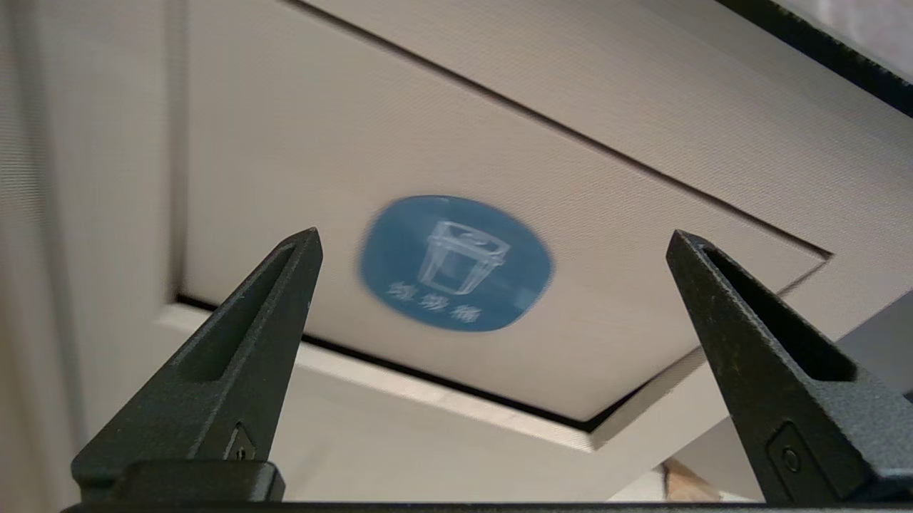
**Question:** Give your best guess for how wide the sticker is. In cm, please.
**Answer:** 9.2

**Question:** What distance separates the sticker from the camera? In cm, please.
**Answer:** 22.3

